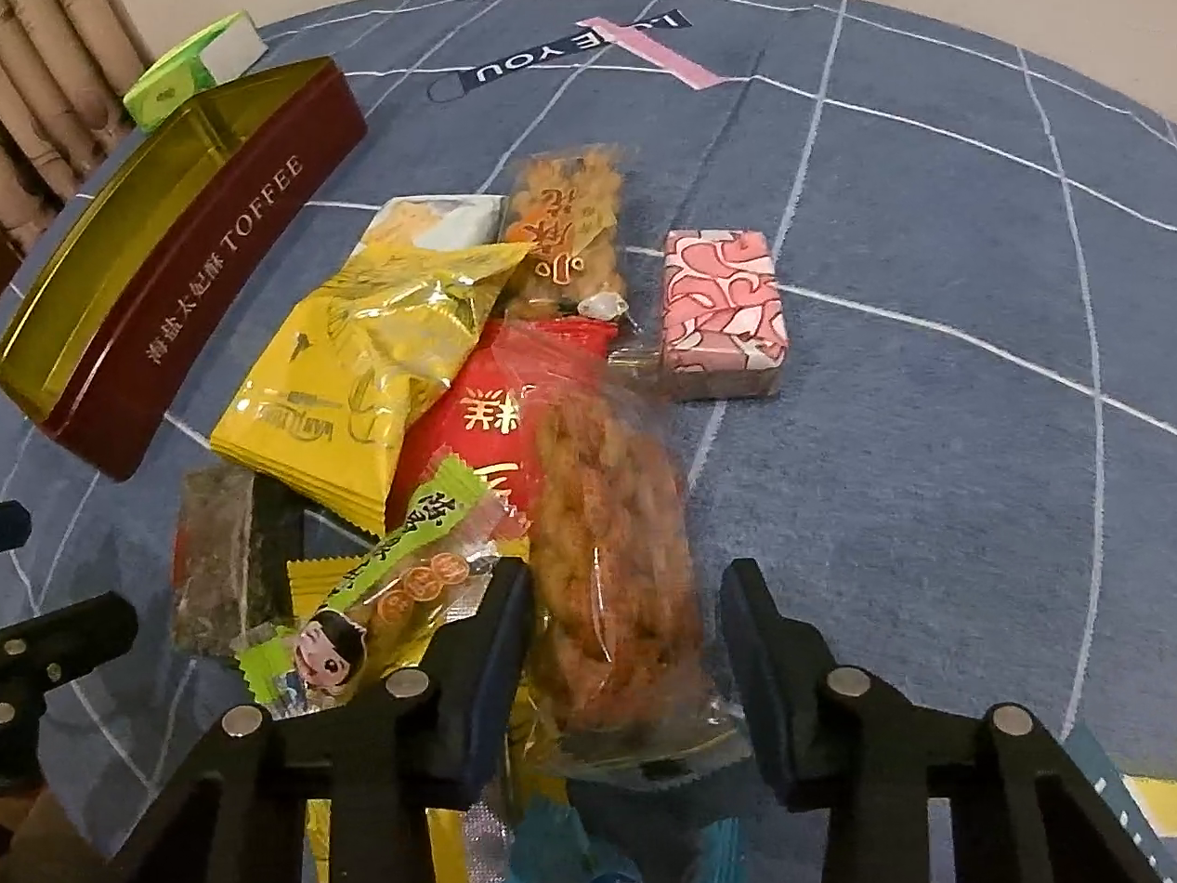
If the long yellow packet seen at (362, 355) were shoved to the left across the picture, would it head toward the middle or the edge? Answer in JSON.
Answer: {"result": "the edge"}
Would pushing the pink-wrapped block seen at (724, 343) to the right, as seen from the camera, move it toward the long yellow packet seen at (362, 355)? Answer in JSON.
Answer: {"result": "no"}
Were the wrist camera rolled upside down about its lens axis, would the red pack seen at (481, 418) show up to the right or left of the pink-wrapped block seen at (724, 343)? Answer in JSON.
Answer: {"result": "right"}
